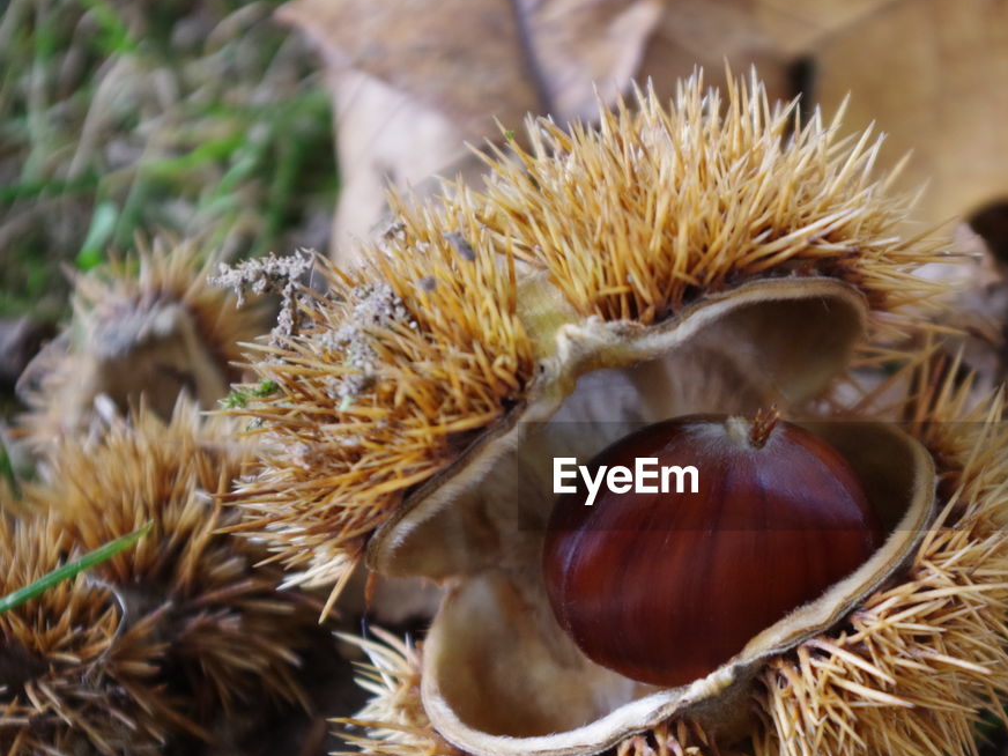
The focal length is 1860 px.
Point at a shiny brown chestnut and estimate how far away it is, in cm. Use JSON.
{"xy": [703, 542], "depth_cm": 16.8}
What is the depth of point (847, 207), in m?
0.172
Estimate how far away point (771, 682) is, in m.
0.167
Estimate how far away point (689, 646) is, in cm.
17.0
